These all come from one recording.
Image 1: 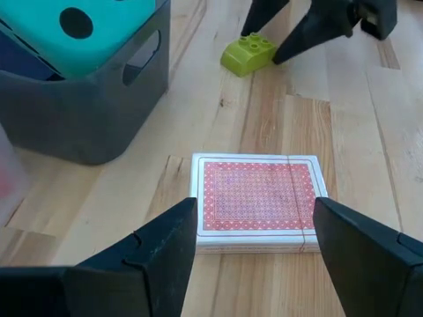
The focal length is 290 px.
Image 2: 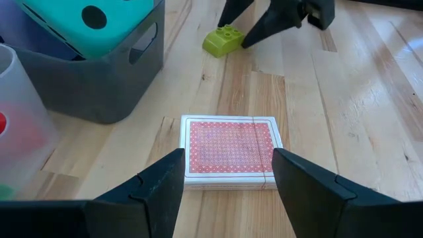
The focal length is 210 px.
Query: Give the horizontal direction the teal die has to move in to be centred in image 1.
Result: right
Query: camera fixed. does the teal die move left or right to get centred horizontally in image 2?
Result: right
